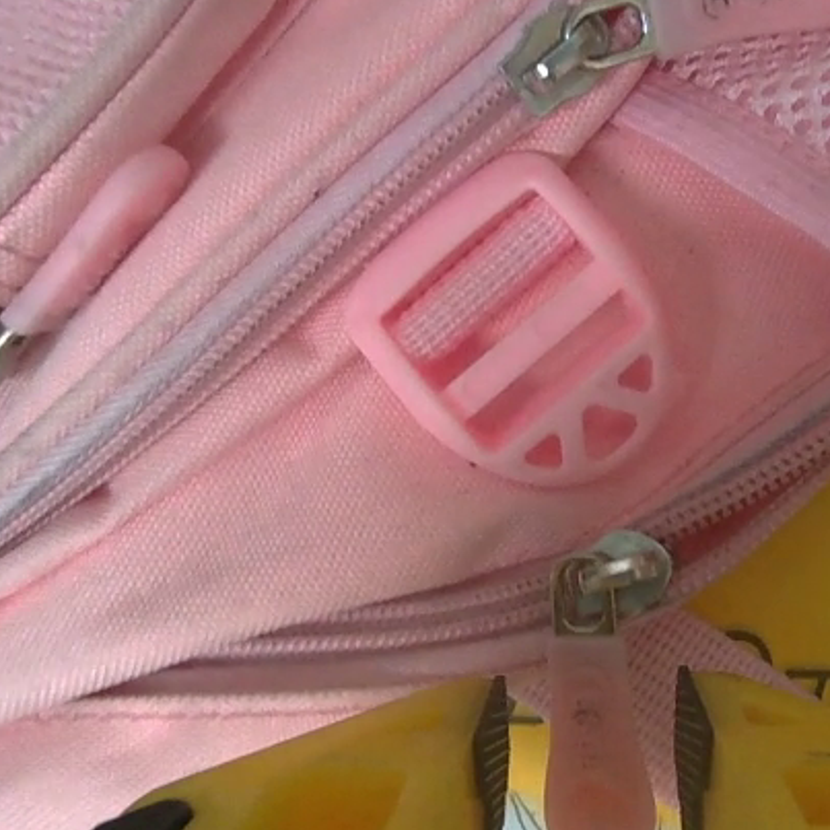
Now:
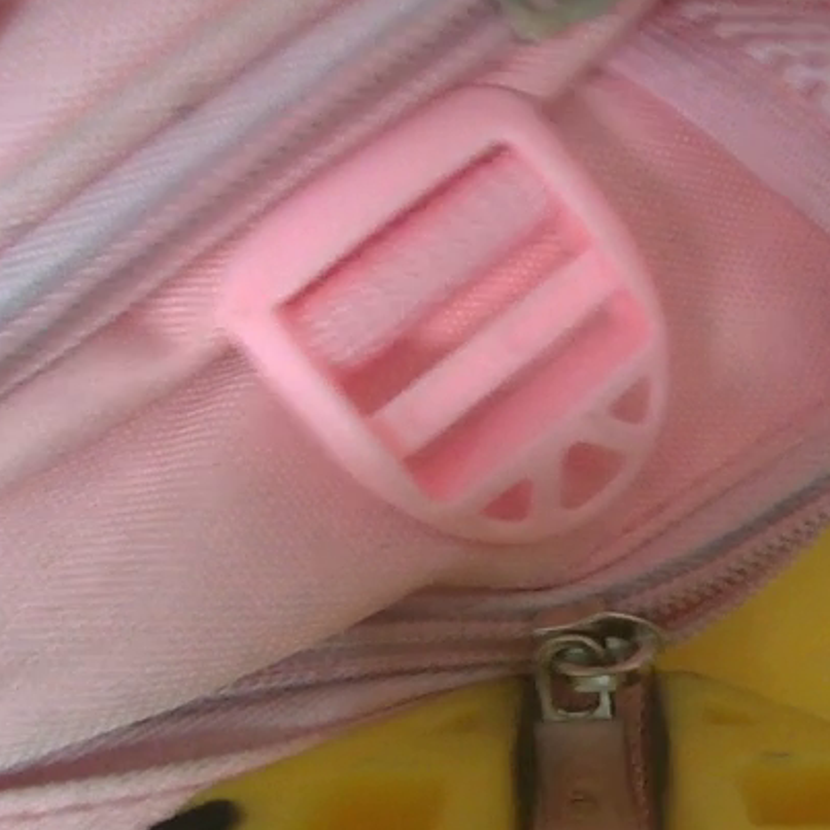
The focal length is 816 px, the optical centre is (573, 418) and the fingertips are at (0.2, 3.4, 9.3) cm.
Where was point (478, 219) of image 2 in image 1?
[514, 247]
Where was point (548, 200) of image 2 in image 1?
[565, 228]
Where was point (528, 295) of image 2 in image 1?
[552, 299]
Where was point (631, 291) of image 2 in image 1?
[628, 289]
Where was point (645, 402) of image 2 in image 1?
[649, 373]
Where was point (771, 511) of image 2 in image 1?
[766, 448]
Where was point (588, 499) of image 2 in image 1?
[613, 450]
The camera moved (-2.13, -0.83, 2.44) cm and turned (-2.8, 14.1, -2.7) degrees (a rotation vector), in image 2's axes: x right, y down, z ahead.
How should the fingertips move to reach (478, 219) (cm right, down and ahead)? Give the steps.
In image 1: (514, 247)
Lens distortion: small
Without the rotation = (514, 247) rotated by (2.8, -14.1, 2.7) degrees = (312, 187)
Shift in x = 312 − 478 = -166 px
Pixels from centre = 312 − 573 = -261 px
Depth = (focal length × move right − pixels from centre × move ahead) / shift = (816 × (-2.13) − (-261) × 2.44) / (-166) = (-1738.08 − (-636.84)) / (-166) = -1101.24 / (-166) = 6.6 cm
Right of the camera = (x − centre x) × depth / focal length = (478 − 573) × 6.6 / 816 = -0.8 cm
Down from the camera = (y − centre y) × depth / focal length = (219 − 418) × 6.6 / 816 = -1.6 cm
From the fingertips = (right, down, depth) − fingertips = (-0.8, -1.6, 6.6) − (0.2, 3.4, 9.3) = (-1.0, -5.0, -2.7) cm
Between the fingers? no
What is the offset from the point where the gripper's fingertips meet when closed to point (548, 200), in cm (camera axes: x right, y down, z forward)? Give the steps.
In image 1: (565, 228)
Lens distortion: small
Without the rotation = (565, 228) rotated by (2.8, -14.1, 2.7) degrees = (369, 173)
Shift in x = 369 − 548 = -179 px
Pixels from centre = 369 − 573 = -204 px
Depth = (focal length × move right − pixels from centre × move ahead) / shift = (816 × (-2.13) − (-204) × 2.44) / (-179) = (-1738.08 − (-497.76)) / (-179) = -1240.32 / (-179) = 6.9 cm
Right of the camera = (x − centre x) × depth / focal length = (548 − 573) × 6.9 / 816 = -0.2 cm
Down from the camera = (y − centre y) × depth / focal length = (200 − 418) × 6.9 / 816 = -1.8 cm
From the fingertips = (right, down, depth) − fingertips = (-0.2, -1.8, 6.9) − (0.2, 3.4, 9.3) = (-0.4, -5.2, -2.4) cm
Between the fingers? no
